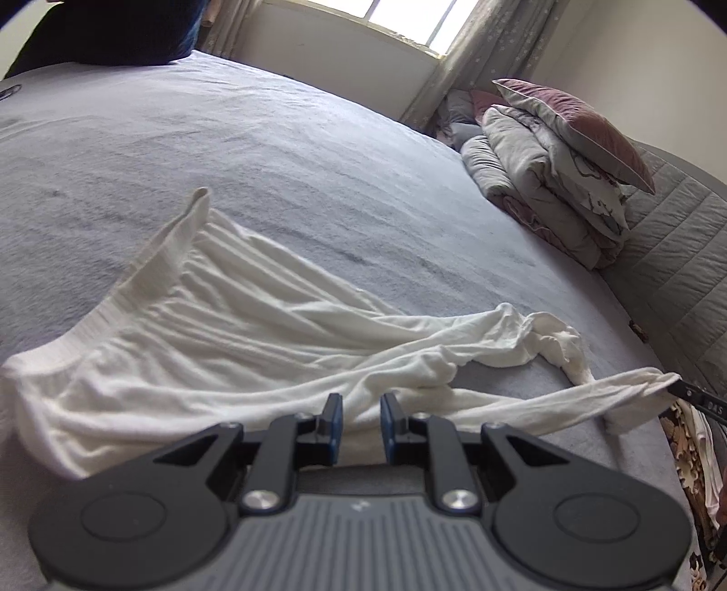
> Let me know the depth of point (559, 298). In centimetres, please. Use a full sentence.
In this image, the depth of point (559, 298) is roughly 57.1 cm.
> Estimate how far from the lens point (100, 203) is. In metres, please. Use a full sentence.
Seen from the camera, point (100, 203) lies at a depth of 0.224 m.
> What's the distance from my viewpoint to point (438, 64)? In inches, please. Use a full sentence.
The distance from the camera to point (438, 64) is 73.5 in.
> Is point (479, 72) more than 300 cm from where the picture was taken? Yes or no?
No
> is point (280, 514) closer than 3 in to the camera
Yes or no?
Yes
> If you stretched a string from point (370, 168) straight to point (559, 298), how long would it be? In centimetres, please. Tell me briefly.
Straight-line distance, point (370, 168) to point (559, 298): 43.5 cm.
